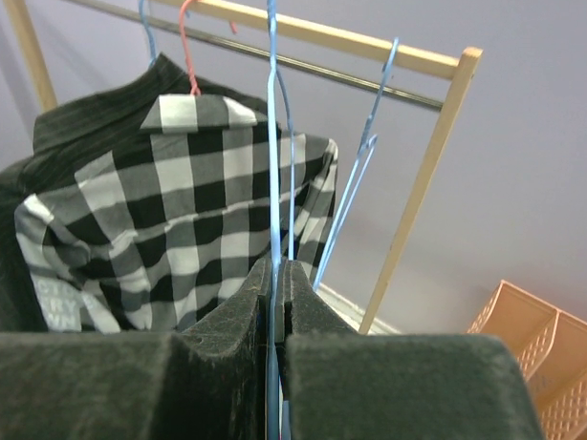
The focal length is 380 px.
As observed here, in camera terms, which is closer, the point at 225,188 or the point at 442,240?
the point at 225,188

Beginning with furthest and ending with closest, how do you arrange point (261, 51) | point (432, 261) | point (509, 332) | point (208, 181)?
1. point (432, 261)
2. point (509, 332)
3. point (208, 181)
4. point (261, 51)

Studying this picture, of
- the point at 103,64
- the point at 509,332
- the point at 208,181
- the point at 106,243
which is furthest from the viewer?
the point at 103,64

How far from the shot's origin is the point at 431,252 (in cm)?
66.1

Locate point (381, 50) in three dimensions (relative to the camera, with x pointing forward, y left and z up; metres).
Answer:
(0.299, -0.071, 0.136)

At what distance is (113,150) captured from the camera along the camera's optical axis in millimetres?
396

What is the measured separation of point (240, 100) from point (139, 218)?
20.8 cm

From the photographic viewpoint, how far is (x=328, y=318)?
87 mm

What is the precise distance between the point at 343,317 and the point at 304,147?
17.44 inches

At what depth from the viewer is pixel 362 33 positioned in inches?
21.43

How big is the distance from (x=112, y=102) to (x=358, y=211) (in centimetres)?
45.9

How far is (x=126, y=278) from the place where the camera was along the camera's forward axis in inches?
18.27

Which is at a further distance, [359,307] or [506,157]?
[359,307]

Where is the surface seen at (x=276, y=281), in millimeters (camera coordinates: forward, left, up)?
(118, 5, -19)

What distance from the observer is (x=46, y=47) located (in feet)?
2.159

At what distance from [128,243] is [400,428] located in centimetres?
46.4

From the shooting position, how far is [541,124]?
46.9 centimetres

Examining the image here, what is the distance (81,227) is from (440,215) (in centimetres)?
51.5

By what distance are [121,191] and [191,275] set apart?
155mm

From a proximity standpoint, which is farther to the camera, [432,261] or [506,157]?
[432,261]

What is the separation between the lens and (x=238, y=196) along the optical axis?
1.641ft

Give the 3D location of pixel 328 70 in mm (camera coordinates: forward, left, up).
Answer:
(340, -32, 136)

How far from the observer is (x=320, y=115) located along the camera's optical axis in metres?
0.661
